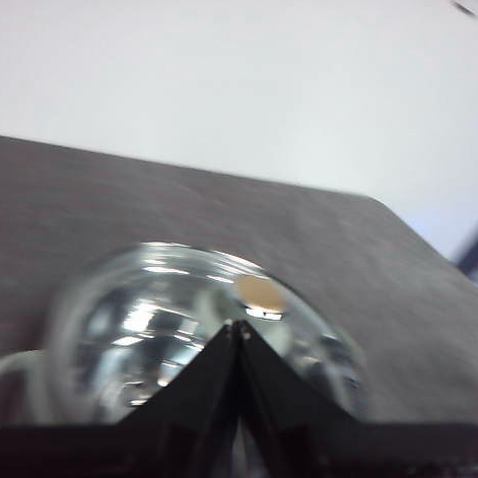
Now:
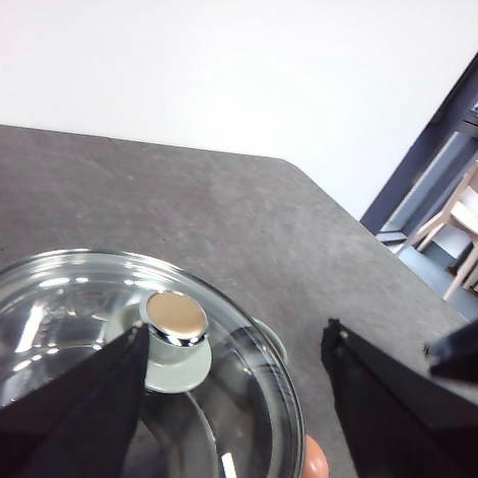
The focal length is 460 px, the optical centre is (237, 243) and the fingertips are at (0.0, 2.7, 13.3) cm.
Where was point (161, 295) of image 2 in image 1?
[247, 278]
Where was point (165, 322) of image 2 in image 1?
[249, 298]
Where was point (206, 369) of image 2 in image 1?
[287, 348]
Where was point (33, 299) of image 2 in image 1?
[136, 283]
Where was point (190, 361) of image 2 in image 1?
[270, 339]
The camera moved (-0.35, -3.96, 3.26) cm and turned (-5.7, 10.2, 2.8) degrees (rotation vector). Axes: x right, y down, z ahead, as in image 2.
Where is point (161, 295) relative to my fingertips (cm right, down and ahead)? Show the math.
In image 1: (247, 278)
Lens distortion: small
Corrected for the turn = (247, 278) rotated by (5.7, -10.2, -2.8) degrees = (165, 234)
Shift in y = 234 - 295 = -61 px
Pixels from centre = 234 - 243 = -9 px
Depth = (focal length × move down - pixels from centre × move ahead) / shift = (460 × (-3.96) - (-9) × 3.26) / (-61) = (-1821.6 - (-29.34)) / (-61) = -1792.26 / (-61) = 29.4 cm
Right of the camera = (x - centre x) × depth / focal length = (161 - 237) × 29.4 / 460 = -4.9 cm
Down from the camera = (y - centre y) × depth / focal length = (295 - 243) × 29.4 / 460 = 3.3 cm
Offset = (right, down, depth) - fingertips = (-4.9, 3.3, 29.4) - (0.0, 2.7, 13.3) = (-4.9, 0.6, 16.1) cm
If I closed now, would that point be between the fingertips? no
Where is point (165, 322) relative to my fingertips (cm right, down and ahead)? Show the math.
In image 1: (249, 298)
Lens distortion: small
Corrected for the turn = (249, 298) rotated by (5.7, -10.2, -2.8) degrees = (168, 254)
Shift in y = 254 - 322 = -68 px
Pixels from centre = 254 - 243 = 11 px
Depth = (focal length × move down - pixels from centre × move ahead) / shift = (460 × (-3.96) - 11 × 3.26) / (-68) = (-1821.6 - 35.86) / (-68) = -1857.46 / (-68) = 27.3 cm
Right of the camera = (x - centre x) × depth / focal length = (165 - 237) × 27.3 / 460 = -4.3 cm
Down from the camera = (y - centre y) × depth / focal length = (322 - 243) × 27.3 / 460 = 4.7 cm
Offset = (right, down, depth) - fingertips = (-4.3, 4.7, 27.3) - (0.0, 2.7, 13.3) = (-4.3, 2.0, 14.0) cm
If I closed now, would that point be between the fingertips? no
